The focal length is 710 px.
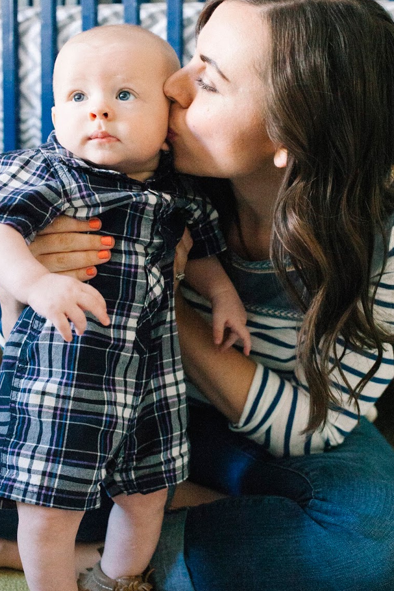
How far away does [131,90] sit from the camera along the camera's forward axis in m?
0.77

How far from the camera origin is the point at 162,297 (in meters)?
0.80

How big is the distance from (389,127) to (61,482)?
1.77ft

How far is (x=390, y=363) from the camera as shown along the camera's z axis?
3.10 ft

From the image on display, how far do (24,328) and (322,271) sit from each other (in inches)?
13.5

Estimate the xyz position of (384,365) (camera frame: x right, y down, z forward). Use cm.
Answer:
(25, 9, 94)

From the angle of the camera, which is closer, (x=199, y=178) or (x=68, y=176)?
(x=68, y=176)

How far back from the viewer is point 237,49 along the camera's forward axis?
0.80 metres

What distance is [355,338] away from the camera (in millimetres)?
871

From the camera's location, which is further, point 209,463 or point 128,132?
point 209,463

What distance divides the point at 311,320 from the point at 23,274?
0.35 m

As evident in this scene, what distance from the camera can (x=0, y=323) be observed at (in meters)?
0.95

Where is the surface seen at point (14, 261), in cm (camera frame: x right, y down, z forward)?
(-17, -3, 68)

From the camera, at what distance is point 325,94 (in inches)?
30.7

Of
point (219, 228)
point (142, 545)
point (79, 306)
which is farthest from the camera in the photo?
point (219, 228)

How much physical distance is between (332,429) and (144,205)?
1.31 ft

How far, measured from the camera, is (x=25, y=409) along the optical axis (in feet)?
2.37

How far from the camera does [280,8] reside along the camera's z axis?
2.61 feet

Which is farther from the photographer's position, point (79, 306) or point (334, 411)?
point (334, 411)

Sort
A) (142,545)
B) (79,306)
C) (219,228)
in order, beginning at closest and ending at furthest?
(79,306) < (142,545) < (219,228)

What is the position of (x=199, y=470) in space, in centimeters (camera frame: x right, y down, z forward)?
(0, 25, 103)

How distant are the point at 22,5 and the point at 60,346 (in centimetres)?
211

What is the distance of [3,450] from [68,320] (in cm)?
16
